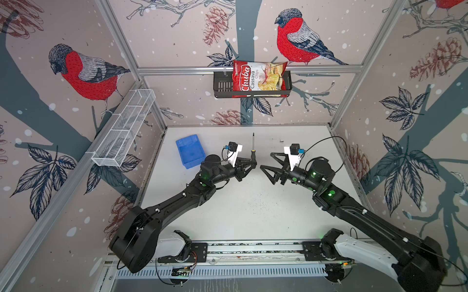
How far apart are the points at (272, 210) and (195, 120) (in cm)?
77.2
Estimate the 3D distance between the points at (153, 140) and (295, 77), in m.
0.97
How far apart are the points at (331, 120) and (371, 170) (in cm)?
44.5
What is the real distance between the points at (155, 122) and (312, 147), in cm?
101.6
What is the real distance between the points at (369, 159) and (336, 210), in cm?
56.2
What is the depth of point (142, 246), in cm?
40.8
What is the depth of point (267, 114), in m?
1.22
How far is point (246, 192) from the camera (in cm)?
92.4
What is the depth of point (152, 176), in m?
0.99
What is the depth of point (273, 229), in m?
0.81
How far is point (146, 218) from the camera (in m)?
0.45
